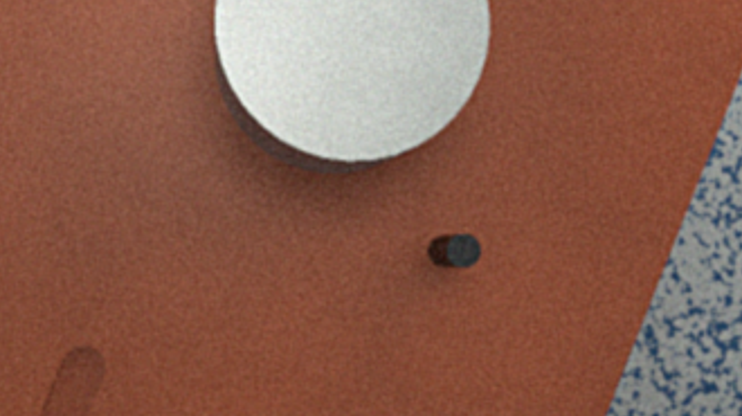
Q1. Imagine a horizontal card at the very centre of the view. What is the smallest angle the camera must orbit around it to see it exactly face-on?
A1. Roughly 9°.

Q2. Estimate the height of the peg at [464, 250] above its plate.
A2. Roughly 1.8 centimeters.

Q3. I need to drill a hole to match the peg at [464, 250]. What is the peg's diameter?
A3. Roughly 0.7 centimeters.

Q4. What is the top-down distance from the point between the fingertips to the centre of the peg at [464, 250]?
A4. Roughly 4.5 centimeters.

